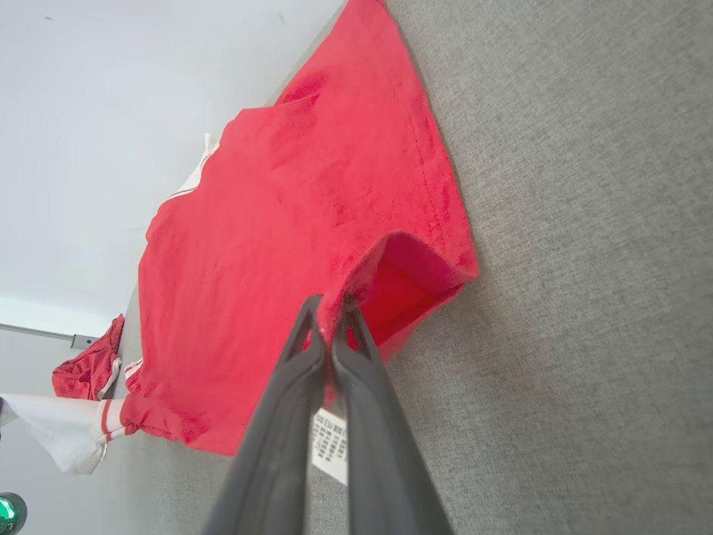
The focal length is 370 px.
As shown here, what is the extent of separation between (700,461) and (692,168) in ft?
0.273

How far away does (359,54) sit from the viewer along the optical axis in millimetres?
254

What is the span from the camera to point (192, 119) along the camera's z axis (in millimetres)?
614

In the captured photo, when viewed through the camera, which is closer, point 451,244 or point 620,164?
point 620,164

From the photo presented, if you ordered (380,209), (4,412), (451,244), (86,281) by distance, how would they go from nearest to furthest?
(451,244) → (380,209) → (4,412) → (86,281)

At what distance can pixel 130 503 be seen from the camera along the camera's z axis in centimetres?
36.6

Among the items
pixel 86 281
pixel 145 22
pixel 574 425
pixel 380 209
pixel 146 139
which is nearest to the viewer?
pixel 574 425

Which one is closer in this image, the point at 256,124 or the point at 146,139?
the point at 256,124

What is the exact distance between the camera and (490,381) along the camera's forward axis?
13.3cm

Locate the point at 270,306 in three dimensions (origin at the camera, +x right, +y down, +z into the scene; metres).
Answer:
(-0.059, 0.027, 0.248)

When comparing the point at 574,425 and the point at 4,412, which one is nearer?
the point at 574,425

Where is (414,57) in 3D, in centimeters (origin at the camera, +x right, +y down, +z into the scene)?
(3.4, -12.3, 22.3)

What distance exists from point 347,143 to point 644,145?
0.153 metres

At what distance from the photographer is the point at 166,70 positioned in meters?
0.548

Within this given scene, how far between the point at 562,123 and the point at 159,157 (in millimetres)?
700

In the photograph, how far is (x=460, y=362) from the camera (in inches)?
5.63

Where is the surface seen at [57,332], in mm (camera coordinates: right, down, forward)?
(-989, 213, 1132)

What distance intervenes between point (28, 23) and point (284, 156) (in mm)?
510

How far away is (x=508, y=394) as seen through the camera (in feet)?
0.417

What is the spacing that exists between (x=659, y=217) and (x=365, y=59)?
201 millimetres

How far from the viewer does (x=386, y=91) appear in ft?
0.731

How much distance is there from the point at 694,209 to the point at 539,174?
0.049m

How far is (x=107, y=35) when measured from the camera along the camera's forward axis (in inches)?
19.82
